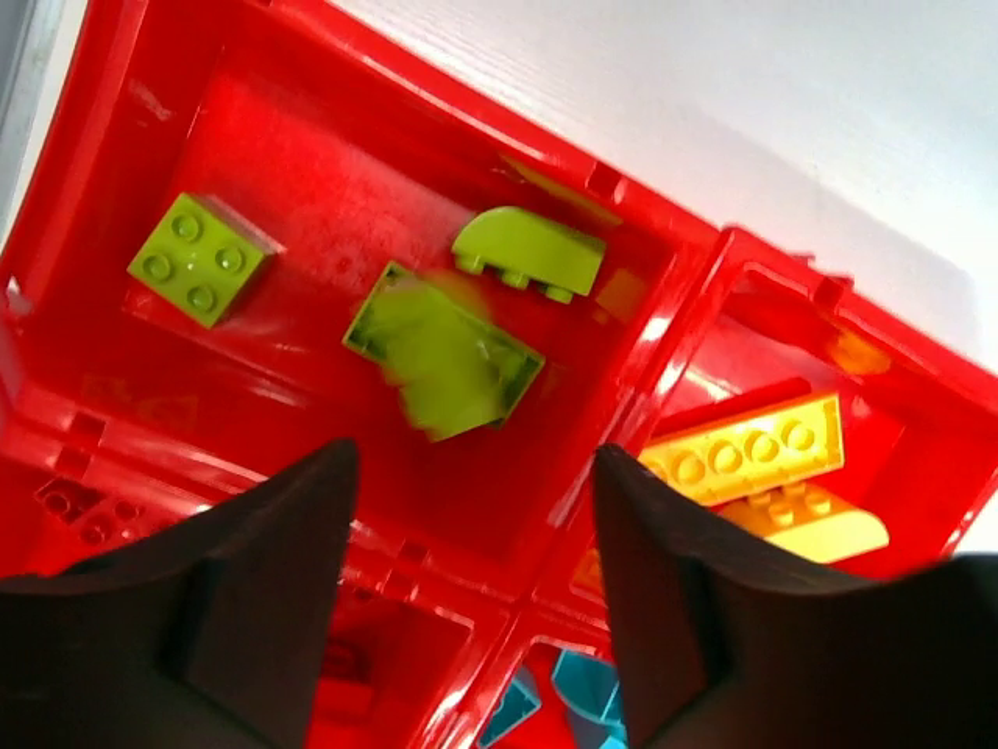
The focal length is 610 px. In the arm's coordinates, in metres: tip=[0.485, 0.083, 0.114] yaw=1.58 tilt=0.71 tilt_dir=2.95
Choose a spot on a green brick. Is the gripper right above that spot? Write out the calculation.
Green brick: at (195, 261)
Spot straight below the gripper: (447, 398)
Offset right in the picture ≈ -0.080 m
Offset up in the picture ≈ 0.047 m
Picture right, in the arm's axes = (cos(yaw), sin(yaw)) = (cos(1.58), sin(1.58)) = (-0.009, 1.000)
Picture up, in the arm's axes = (-sin(yaw), cos(yaw)) = (-1.000, -0.009)
Move = offset right × picture right + offset up × picture up = -0.080 × (-0.009, 1.000) + 0.047 × (-1.000, -0.009) = (-0.046, -0.080) m
Goal = tip + move = (0.485, 0.083) + (-0.046, -0.080) = (0.439, 0.003) m
Distance to move = √((-0.046)² + (-0.080)²) = 0.092 m
Lined up (within 0.02 m)? 0.092 ≥ 0.02, so no
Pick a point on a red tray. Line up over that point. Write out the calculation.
Red tray: at (275, 108)
Spot straight below the gripper: (447, 398)
Offset right in the picture ≈ -0.055 m
Offset up in the picture ≈ 0.097 m
Picture right, in the arm's axes = (cos(yaw), sin(yaw)) = (cos(1.58), sin(1.58)) = (-0.009, 1.000)
Picture up, in the arm's axes = (-sin(yaw), cos(yaw)) = (-1.000, -0.009)
Move = offset right × picture right + offset up × picture up = -0.055 × (-0.009, 1.000) + 0.097 × (-1.000, -0.009) = (-0.097, -0.056) m
Goal = tip + move = (0.485, 0.083) + (-0.097, -0.056) = (0.388, 0.027) m
Distance to move = √((-0.097)² + (-0.056)²) = 0.112 m
Lined up before the move (within 0.02 m)? 0.112 ≥ 0.02, so no
